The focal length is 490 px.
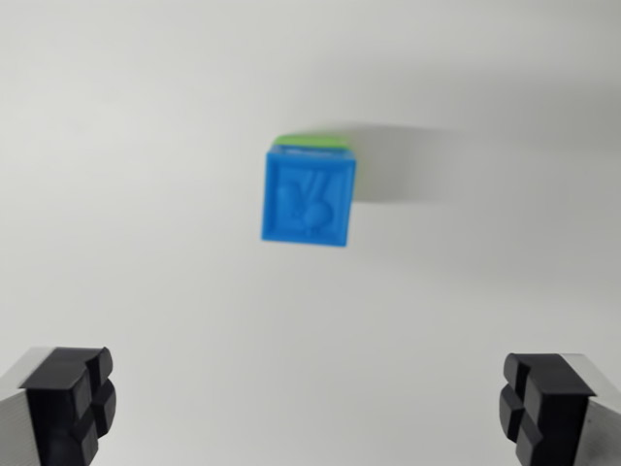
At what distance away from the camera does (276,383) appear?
44.6 cm

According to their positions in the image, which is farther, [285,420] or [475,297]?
[285,420]

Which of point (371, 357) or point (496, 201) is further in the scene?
point (371, 357)

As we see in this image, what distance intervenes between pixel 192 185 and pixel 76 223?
10.2 cm

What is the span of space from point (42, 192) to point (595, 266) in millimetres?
457

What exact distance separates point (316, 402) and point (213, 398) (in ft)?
0.308

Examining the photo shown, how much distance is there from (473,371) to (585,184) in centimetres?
18.5

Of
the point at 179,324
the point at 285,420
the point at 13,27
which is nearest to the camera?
the point at 13,27

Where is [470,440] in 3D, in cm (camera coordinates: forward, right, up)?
(46.4, 14.2, -19.3)

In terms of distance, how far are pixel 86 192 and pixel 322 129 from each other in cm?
19.6

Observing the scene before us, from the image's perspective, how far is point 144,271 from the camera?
41.5cm

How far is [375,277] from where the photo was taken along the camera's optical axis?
16.39 inches

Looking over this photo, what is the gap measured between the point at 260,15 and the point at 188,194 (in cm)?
14.7

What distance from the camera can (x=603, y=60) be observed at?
367mm

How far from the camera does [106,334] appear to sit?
432mm

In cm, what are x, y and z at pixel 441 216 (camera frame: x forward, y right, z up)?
(40.1, 10.1, 1.5)

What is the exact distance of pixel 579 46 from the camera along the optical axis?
36.4 centimetres

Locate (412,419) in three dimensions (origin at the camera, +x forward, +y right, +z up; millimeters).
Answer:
(457, 88, -172)

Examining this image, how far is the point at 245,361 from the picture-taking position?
0.439m

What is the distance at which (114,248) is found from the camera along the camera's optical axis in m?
0.409

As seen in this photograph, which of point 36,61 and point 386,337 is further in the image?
point 386,337

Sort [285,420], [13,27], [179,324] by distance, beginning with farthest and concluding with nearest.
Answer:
[285,420] → [179,324] → [13,27]

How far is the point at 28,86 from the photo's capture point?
37.4 cm
